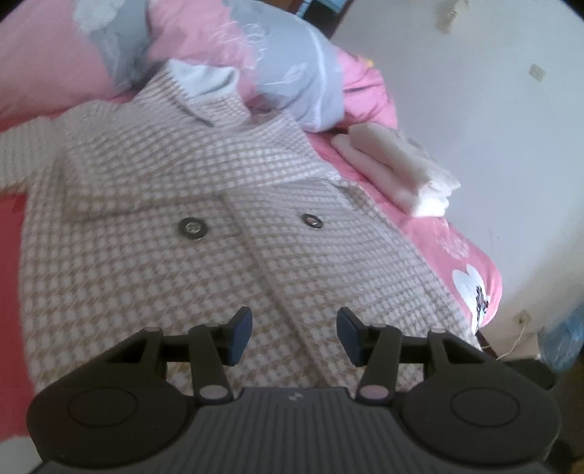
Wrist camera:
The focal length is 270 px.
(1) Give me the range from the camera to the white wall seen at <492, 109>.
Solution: Its depth is about 103.6cm.
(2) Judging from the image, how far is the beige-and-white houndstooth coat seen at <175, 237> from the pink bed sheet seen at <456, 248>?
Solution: My estimate is 58.2cm.
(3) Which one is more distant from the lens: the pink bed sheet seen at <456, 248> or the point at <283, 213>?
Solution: The pink bed sheet seen at <456, 248> is farther.
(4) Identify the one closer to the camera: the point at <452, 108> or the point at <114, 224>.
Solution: The point at <114, 224> is closer.
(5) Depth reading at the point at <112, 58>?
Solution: I'd say 30.7cm.
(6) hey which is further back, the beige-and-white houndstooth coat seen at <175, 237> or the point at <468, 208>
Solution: The point at <468, 208> is further.
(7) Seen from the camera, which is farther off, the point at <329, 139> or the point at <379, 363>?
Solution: It's the point at <329, 139>.
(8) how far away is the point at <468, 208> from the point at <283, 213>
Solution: Roughly 139.1cm.
